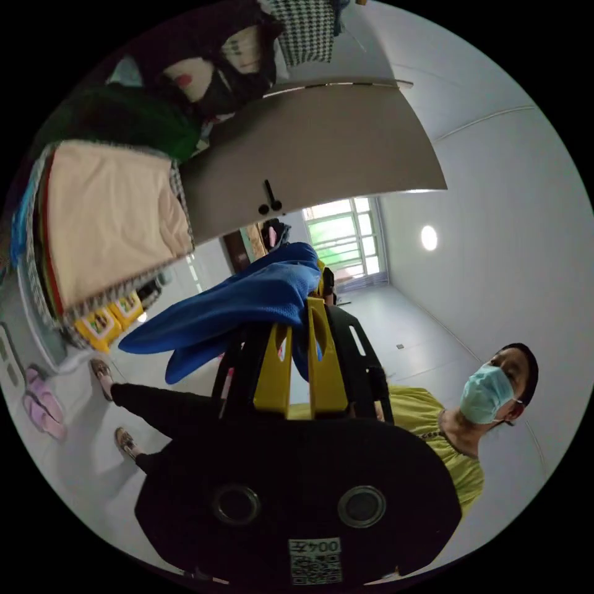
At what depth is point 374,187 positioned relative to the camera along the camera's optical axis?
78.7 centimetres

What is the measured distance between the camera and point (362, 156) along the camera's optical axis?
27.87 inches

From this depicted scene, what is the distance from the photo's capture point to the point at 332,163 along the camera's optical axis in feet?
2.469

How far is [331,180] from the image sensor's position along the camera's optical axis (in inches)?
31.62

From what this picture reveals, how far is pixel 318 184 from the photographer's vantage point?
2.694 ft

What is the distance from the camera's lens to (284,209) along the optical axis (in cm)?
89.8

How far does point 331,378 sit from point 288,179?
3.411 ft

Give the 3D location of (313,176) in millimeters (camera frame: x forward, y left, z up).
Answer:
(804, -75, 687)

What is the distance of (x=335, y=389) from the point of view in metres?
0.068

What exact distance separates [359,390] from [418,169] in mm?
1191

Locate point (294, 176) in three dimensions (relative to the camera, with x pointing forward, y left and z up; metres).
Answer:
(0.811, 0.027, 0.692)

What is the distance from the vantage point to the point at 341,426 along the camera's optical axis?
1.93 inches

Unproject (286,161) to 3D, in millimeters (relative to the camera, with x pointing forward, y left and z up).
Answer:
(770, 71, 778)

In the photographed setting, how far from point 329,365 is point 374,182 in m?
1.057

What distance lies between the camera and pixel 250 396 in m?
0.063
